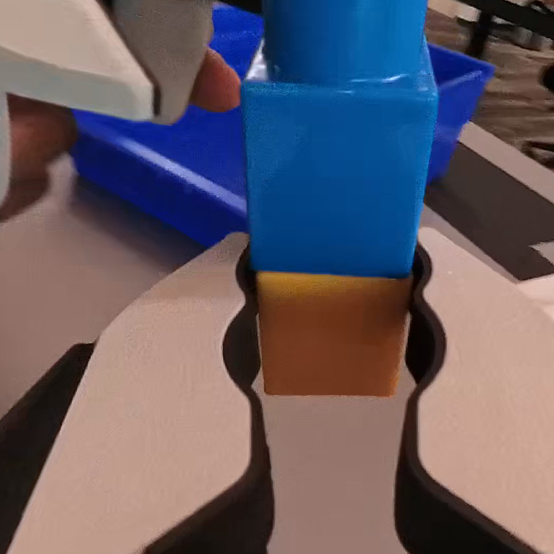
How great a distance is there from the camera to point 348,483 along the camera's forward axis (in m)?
0.249

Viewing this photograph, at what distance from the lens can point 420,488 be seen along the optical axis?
2.73 inches

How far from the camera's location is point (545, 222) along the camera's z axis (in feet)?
1.587

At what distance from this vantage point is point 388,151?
94 millimetres

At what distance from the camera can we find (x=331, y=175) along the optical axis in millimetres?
98

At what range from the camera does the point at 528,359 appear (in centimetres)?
8.6

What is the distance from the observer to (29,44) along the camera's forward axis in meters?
0.092
